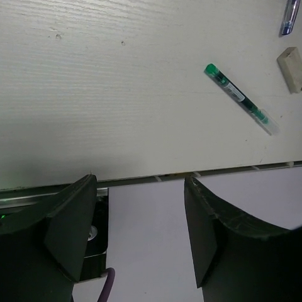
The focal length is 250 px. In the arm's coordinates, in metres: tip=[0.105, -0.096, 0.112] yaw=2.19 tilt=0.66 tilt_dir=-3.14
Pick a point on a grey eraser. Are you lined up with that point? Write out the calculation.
Grey eraser: at (291, 70)
Where the gripper would land, going straight down: (99, 135)
Offset right in the image ~ 0.227 m
Offset up in the image ~ 0.057 m
Image right, in the arm's axes = (cos(yaw), sin(yaw)) = (cos(2.19), sin(2.19)) = (-0.580, 0.814)
Image up, in the arm's axes = (-sin(yaw), cos(yaw)) = (-0.814, -0.580)
Move = offset right * image right + offset up * image up = 0.227 * (-0.580, 0.814) + 0.057 * (-0.814, -0.580) = (-0.178, 0.152) m
Goal = tip + move = (0.105, -0.096) + (-0.178, 0.152) = (-0.073, 0.056) m
Length of the move = sqrt((-0.178)**2 + 0.152**2) = 0.234 m
Lined up (within 0.02 m)? 0.234 >= 0.02, so no
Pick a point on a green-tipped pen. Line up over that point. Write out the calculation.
Green-tipped pen: at (240, 98)
Where the gripper would land, going straight down: (99, 135)
Offset right in the image ~ 0.159 m
Offset up in the image ~ 0.028 m
Image right, in the arm's axes = (cos(yaw), sin(yaw)) = (cos(2.19), sin(2.19)) = (-0.580, 0.814)
Image up, in the arm's axes = (-sin(yaw), cos(yaw)) = (-0.814, -0.580)
Move = offset right * image right + offset up * image up = 0.159 * (-0.580, 0.814) + 0.028 * (-0.814, -0.580) = (-0.115, 0.113) m
Goal = tip + move = (0.105, -0.096) + (-0.115, 0.113) = (-0.010, 0.017) m
Length of the move = sqrt((-0.115)**2 + 0.113**2) = 0.161 m
Lined up before moving (within 0.02 m)? 0.161 >= 0.02, so no
